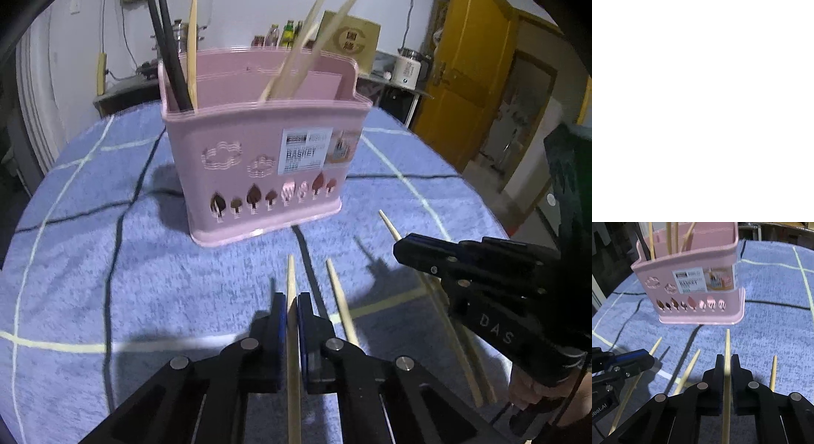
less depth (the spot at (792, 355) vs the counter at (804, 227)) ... The spot at (792, 355).
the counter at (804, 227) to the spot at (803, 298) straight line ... 0.914 m.
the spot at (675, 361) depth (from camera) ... 0.176 m.
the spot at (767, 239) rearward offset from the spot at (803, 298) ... 0.758 m.
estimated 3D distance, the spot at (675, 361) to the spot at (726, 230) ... 0.178 m.
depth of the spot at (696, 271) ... 0.140 m.
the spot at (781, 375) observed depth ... 0.126 m.
